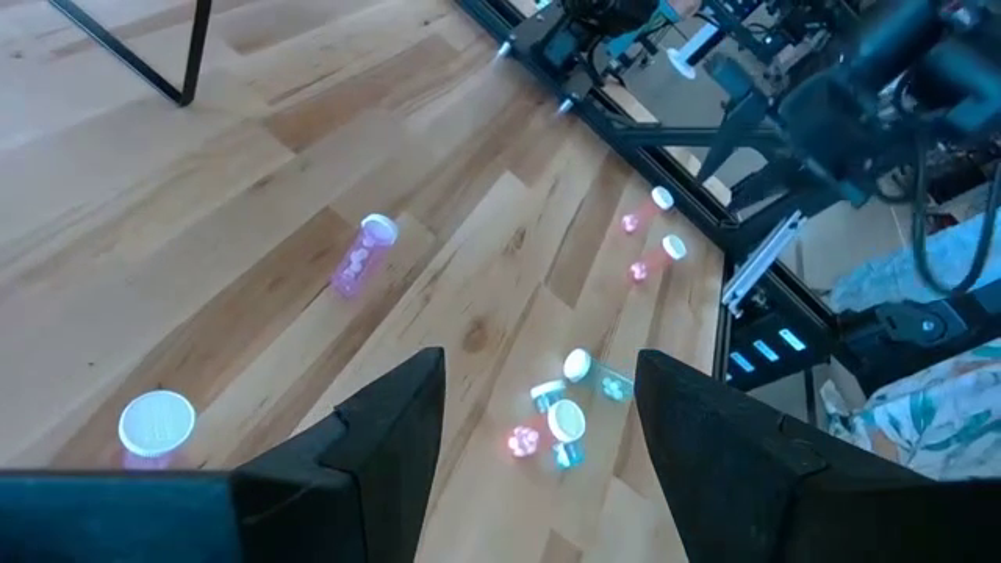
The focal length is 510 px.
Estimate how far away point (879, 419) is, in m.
2.601
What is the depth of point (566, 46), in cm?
63.8
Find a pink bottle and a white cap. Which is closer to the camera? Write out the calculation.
Pink bottle: pixel (380, 232), depth ≈ 37.8 cm
White cap: pixel (158, 415), depth ≈ 20.8 cm
Depths: 20.8 < 37.8
Closer to the camera: white cap
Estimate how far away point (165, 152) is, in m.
0.331
